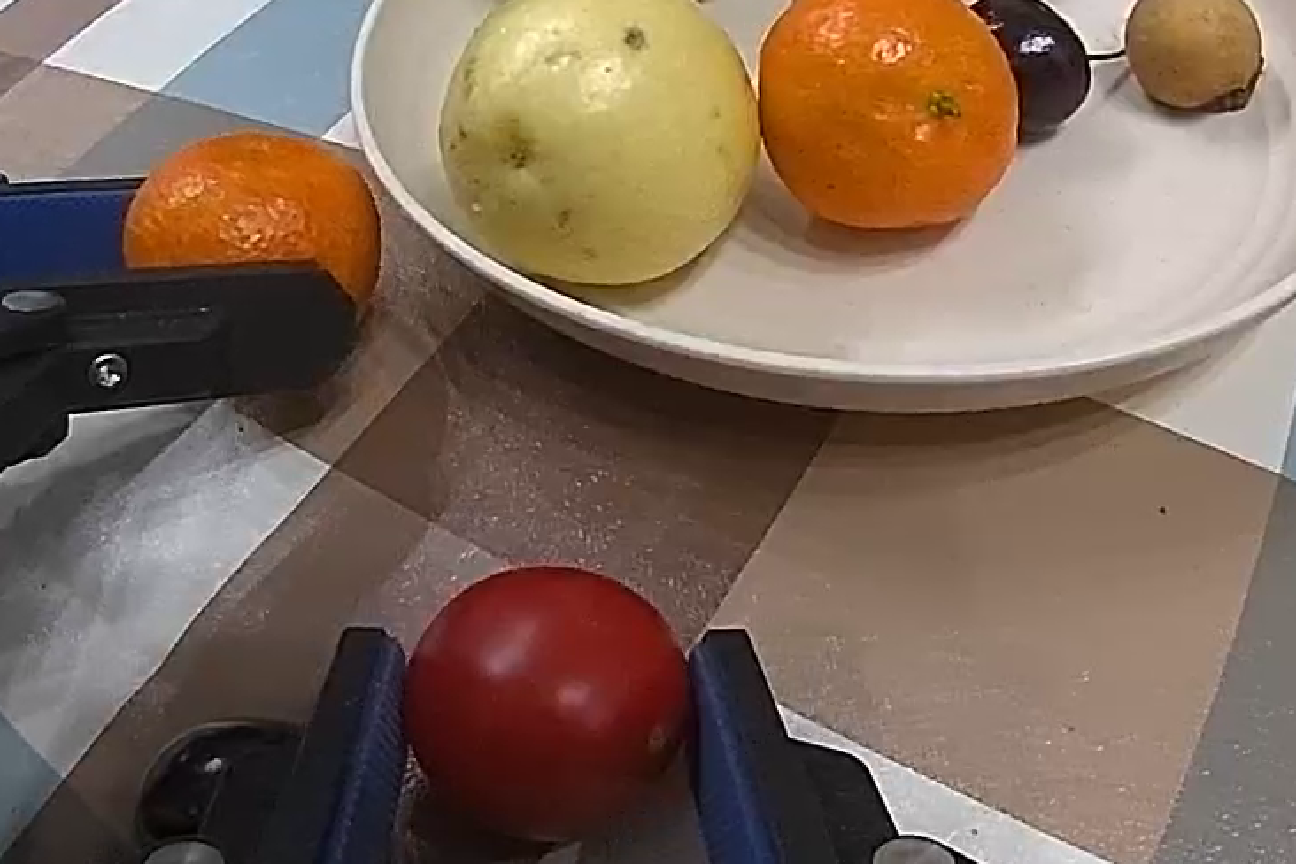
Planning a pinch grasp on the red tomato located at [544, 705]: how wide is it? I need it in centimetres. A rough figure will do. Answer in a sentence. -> The width across the red tomato located at [544, 705] works out to 3 centimetres.
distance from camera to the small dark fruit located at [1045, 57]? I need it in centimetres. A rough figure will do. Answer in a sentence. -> The small dark fruit located at [1045, 57] has a depth from the camera of 16 centimetres.
